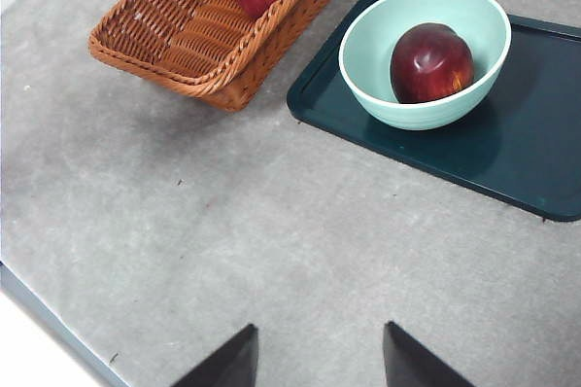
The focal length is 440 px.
lateral correction for the teal ceramic bowl at column 480, row 21 ... right 4.7 in
shift to point the gripper at the dark tray at column 538, row 148 ... right 6.2 in; up 0.5 in
fingertips to the teal ceramic bowl at column 480, row 21 along approach axis ... 10.2 in
forward distance from fingertips along the gripper's axis to the dark tray at column 538, row 148 ... 8.3 in
